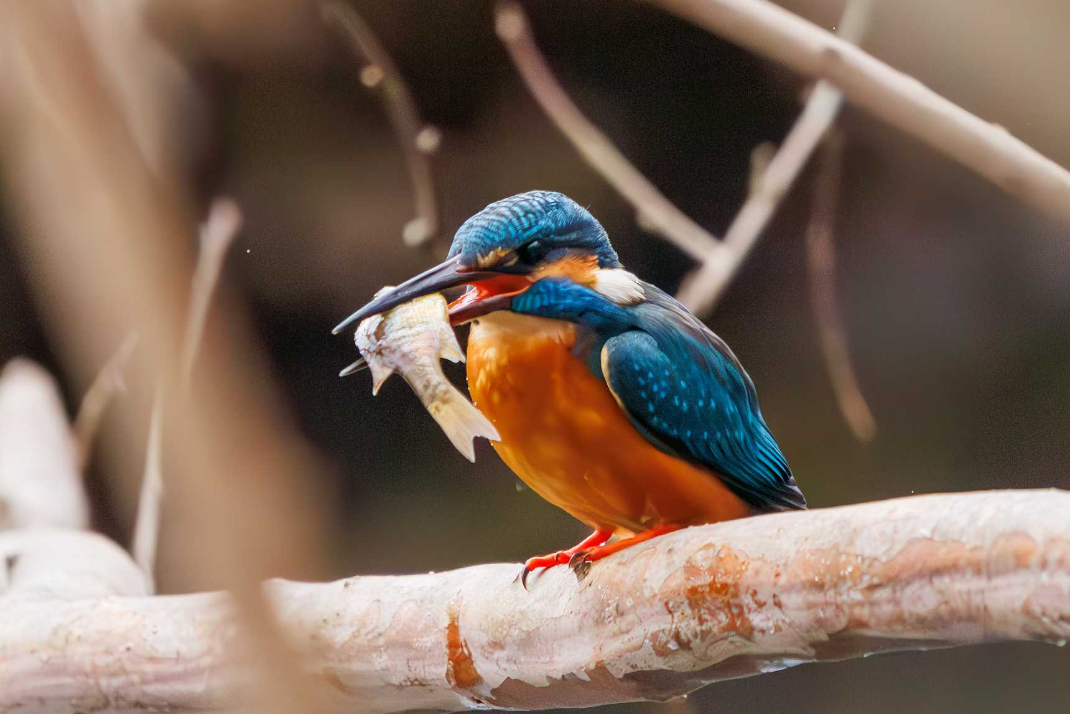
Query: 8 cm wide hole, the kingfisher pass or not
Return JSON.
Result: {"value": true}
